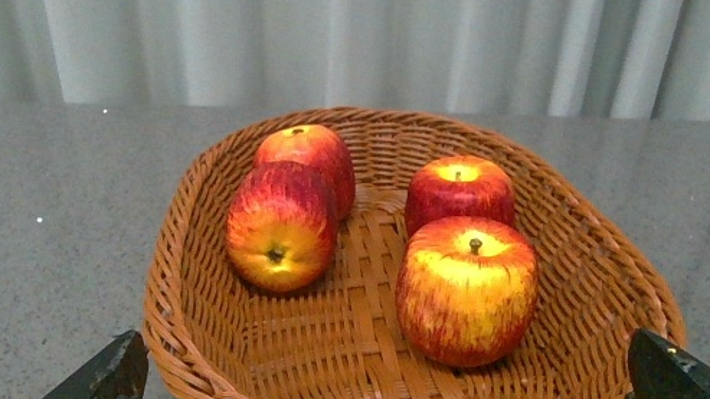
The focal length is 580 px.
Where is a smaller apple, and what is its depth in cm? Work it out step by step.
Location: (458, 190)
Edge pixels: (407, 197), (512, 188)
Apparent size = √((512 − 407)² + (197 − 188)²) = 105 px
Actual size ≈ 6.2 cm
Depth = focal length × actual size / apparent size = 580 × 6.2 / 105 = 34.2 cm
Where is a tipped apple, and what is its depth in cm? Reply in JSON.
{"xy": [281, 228], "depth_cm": 31.2}
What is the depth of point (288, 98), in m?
0.695
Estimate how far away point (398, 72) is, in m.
0.683
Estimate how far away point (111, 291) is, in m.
0.356
